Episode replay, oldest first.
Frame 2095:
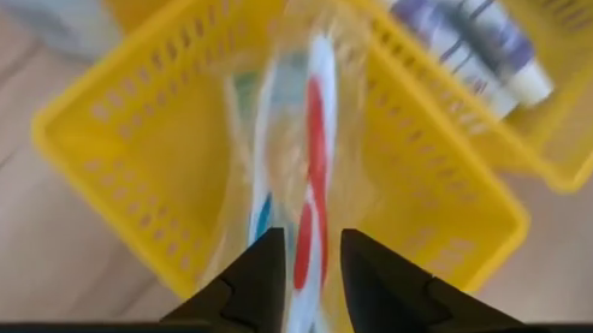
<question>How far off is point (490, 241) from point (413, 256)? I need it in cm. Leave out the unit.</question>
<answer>3.6</answer>
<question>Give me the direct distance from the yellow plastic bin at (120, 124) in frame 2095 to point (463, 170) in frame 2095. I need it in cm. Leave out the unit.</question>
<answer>14.1</answer>
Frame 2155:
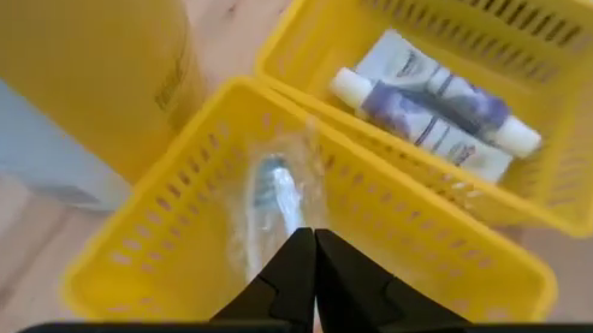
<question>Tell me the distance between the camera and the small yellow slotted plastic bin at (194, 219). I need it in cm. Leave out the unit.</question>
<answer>19.4</answer>
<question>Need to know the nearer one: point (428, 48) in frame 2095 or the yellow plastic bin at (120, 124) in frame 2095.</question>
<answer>yellow plastic bin at (120, 124) in frame 2095</answer>
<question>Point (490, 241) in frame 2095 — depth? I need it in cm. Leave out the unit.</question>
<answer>15.6</answer>
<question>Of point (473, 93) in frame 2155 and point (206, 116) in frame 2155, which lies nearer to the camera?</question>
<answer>point (206, 116) in frame 2155</answer>
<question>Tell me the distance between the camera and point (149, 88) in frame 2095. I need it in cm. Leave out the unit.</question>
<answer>15.8</answer>
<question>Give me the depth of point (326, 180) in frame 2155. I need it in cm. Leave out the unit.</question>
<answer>18.6</answer>
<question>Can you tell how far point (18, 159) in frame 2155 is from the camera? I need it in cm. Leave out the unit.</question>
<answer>12.4</answer>
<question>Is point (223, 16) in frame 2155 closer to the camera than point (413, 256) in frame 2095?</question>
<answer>No</answer>
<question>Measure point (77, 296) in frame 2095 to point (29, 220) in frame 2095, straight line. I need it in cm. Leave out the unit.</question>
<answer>4.1</answer>
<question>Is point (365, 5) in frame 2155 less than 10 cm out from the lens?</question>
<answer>No</answer>
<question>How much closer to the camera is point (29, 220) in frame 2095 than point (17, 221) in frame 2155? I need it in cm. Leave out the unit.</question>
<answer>2.7</answer>
